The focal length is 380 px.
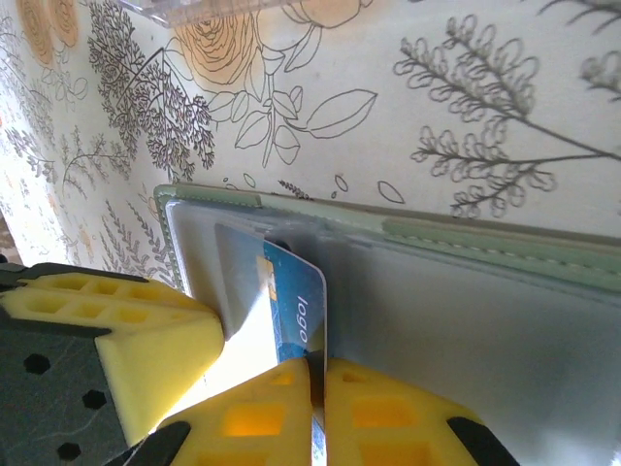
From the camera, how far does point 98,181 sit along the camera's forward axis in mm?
201

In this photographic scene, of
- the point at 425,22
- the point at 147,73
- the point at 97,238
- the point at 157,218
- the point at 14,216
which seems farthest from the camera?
the point at 14,216

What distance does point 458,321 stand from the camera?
76 millimetres

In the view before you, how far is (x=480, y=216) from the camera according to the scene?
0.07m

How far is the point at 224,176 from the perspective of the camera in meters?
0.12

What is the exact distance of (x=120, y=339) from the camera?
4.03 inches

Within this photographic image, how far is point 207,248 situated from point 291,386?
0.218 ft

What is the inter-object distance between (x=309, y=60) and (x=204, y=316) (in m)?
0.09

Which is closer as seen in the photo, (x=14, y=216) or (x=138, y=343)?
(x=138, y=343)

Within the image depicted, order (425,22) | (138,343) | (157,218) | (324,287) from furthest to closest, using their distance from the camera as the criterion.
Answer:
(157,218)
(138,343)
(324,287)
(425,22)

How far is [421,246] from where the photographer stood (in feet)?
0.25

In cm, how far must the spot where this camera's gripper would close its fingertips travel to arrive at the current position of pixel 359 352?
1.2

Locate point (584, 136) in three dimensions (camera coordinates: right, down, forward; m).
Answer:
(0.040, -0.014, 0.056)

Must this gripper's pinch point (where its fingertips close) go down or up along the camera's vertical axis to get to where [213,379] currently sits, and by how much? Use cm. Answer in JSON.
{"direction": "down", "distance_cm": 2.9}

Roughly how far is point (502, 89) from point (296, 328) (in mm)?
70

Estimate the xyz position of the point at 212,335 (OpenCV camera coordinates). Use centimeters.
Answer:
(-3.4, 3.5, 12.8)

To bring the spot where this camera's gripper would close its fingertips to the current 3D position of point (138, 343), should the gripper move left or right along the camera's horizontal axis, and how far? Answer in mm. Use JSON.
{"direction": "left", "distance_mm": 50}

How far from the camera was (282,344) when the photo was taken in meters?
0.11

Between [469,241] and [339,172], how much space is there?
3.3 cm

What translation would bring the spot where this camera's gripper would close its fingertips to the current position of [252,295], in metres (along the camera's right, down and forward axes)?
(-0.020, -0.016, 0.023)

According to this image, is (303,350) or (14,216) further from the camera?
(14,216)

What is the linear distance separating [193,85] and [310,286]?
73mm

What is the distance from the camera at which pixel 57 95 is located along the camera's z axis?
0.20 m

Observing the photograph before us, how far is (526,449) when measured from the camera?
7.6 centimetres

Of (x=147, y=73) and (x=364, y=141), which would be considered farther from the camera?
(x=147, y=73)

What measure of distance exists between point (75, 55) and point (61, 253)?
0.710ft

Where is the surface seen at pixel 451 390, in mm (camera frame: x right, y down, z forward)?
(30, 35, 83)
